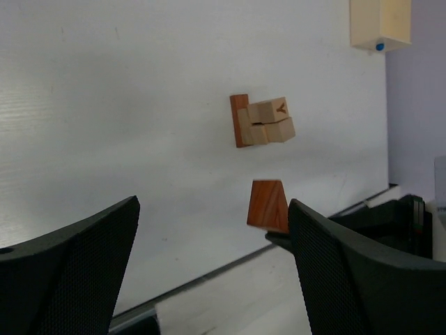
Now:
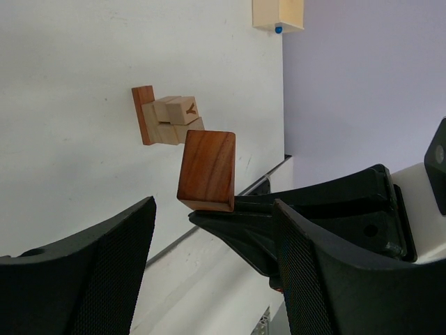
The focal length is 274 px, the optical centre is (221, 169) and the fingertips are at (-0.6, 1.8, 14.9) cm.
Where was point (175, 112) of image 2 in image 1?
[266, 110]
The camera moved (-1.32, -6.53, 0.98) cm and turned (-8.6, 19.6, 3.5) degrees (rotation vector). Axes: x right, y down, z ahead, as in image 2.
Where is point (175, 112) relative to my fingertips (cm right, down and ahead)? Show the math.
In image 1: (266, 110)
Lens distortion: small
With the camera's turn undone = (266, 110) rotated by (8.6, -19.6, -3.5) degrees = (166, 65)
Shift in y = 65 − 112 = -47 px
Pixels from centre = 65 − 169 = -104 px
Depth = (focal length × move down − pixels from centre × move ahead) ÷ shift = (274 × (-6.53) − (-104) × 0.98) ÷ (-47) = (-1789.22 − (-101.92)) ÷ (-47) = -1687.3 ÷ (-47) = 35.9 cm
Right of the camera = (x − centre x) × depth ÷ focal length = (175 − 221) × 35.9 ÷ 274 = -6.0 cm
Down from the camera = (y − centre y) × depth ÷ focal length = (112 − 169) × 35.9 ÷ 274 = -7.5 cm
Offset = (right, down, depth) − fingertips = (-6.0, -7.5, 35.9) − (-0.6, 1.8, 14.9) = (-5.4, -9.3, 21.0) cm
Would the fingertips close on that exact spot? no
